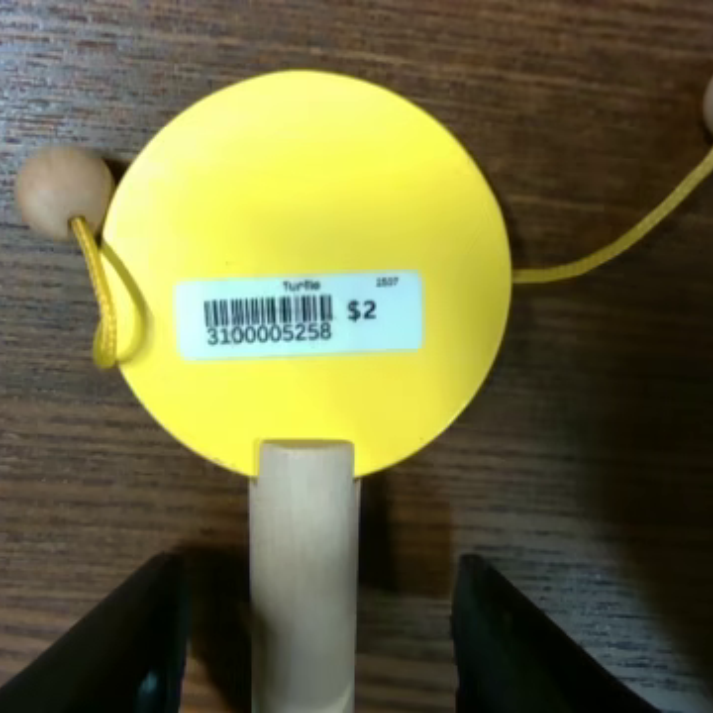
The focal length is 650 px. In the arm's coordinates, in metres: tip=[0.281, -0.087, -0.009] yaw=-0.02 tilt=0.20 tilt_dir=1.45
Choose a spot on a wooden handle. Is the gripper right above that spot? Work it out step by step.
Wooden handle: pixel (304, 492)
Spot straight below the gripper: (318, 585)
Error right in the image ≈ -0.002 m
Error up in the image ≈ 0.020 m
Image right, in the arm's axes = (cos(yaw), sin(yaw)) = (cos(-0.02), sin(-0.02)) = (1.000, -0.020)
Image up, in the arm's axes = (-sin(yaw), cos(yaw)) = (0.020, 1.000)
Move = error right × image right + error up × image up = -0.002 × (1.000, -0.020) + 0.020 × (0.020, 1.000) = (-0.002, 0.020) m
New position = tip + move = (0.281, -0.087) + (-0.002, 0.020) = (0.279, -0.067) m
Distance to move = √((-0.002)² + 0.020²) = 0.02010 m
Lined up (within 0.02 m)? 0.02010 ≥ 0.02, so no
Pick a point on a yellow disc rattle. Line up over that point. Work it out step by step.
Yellow disc rattle: pixel (304, 276)
Spot straight below the gripper: (318, 585)
Error right in the image ≈ -0.003 m
Error up in the image ≈ 0.046 m
Image right, in the arm's axes = (cos(yaw), sin(yaw)) = (cos(-0.02), sin(-0.02)) = (1.000, -0.020)
Image up, in the arm's axes = (-sin(yaw), cos(yaw)) = (0.020, 1.000)
Move = error right × image right + error up × image up = -0.003 × (1.000, -0.020) + 0.046 × (0.020, 1.000) = (-0.002, 0.046) m
New position = tip + move = (0.281, -0.087) + (-0.002, 0.046) = (0.279, -0.041) m
Distance to move = √((-0.002)² + 0.046²) = 0.046 m
Already lined up (within 0.02 m)? 0.046 ≥ 0.02, so no
